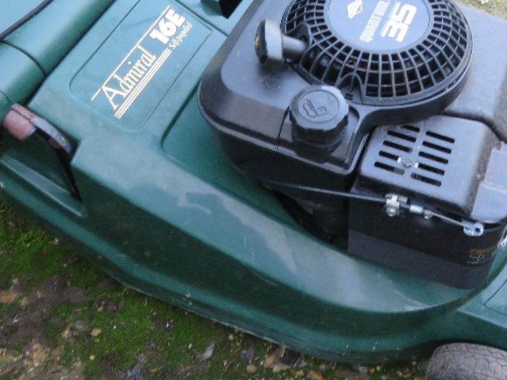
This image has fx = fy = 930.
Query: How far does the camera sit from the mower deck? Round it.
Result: 95 centimetres
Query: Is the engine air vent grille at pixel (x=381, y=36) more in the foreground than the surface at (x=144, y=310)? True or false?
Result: true
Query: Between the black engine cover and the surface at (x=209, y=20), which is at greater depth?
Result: the surface at (x=209, y=20)
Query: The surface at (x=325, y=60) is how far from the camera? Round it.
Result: 84 centimetres
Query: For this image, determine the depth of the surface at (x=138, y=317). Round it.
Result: 114 centimetres
